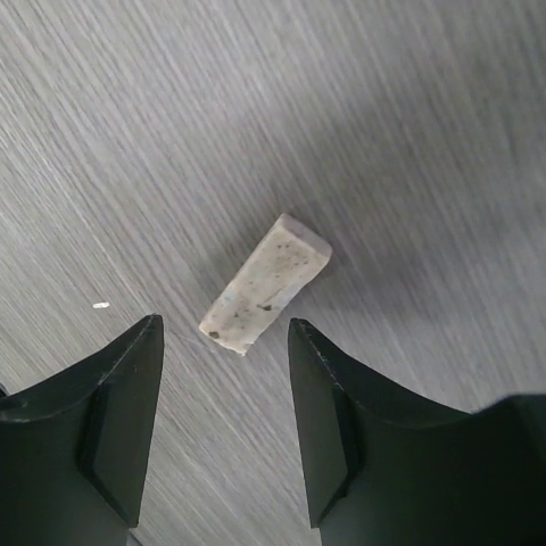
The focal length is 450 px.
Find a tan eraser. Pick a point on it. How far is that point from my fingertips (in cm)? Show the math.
Where the fingertips would meet: at (224, 326), depth ≈ 14.9 cm
Tan eraser: at (290, 255), depth ≈ 14.3 cm
Forward = object depth - fingertip depth = 14.3 - 14.9 = -0.6 cm
Right of the fingertips ≈ 2.1 cm
Down from the fingertips ≈ -2.3 cm
Total distance = √(forward² + right² + down²) = √((-0.6)² + 2.1² + (-2.3)²) = 3.2 cm
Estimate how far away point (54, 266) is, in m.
0.19
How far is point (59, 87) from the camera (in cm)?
14.8
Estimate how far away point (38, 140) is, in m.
0.16
